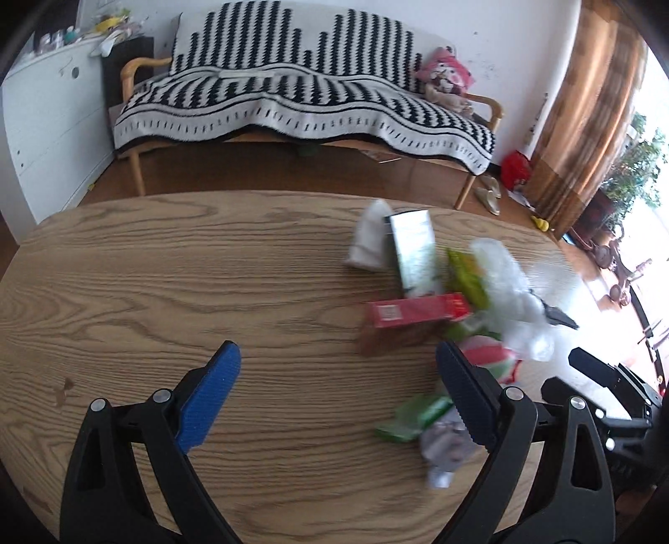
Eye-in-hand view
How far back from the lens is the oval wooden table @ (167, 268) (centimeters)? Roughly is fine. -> In camera coordinates, the oval wooden table @ (167, 268) has a depth of 24 centimeters.
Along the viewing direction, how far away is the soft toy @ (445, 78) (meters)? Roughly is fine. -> The z-distance from the camera to the soft toy @ (445, 78) is 1.00 meters.
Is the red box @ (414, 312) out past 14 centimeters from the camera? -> yes
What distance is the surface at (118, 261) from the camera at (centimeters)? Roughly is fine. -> The surface at (118, 261) sits 22 centimeters from the camera.
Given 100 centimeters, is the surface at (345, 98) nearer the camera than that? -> yes
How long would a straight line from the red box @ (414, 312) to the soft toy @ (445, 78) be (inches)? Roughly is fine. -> Taking depth into account, the red box @ (414, 312) and the soft toy @ (445, 78) are 57 inches apart.
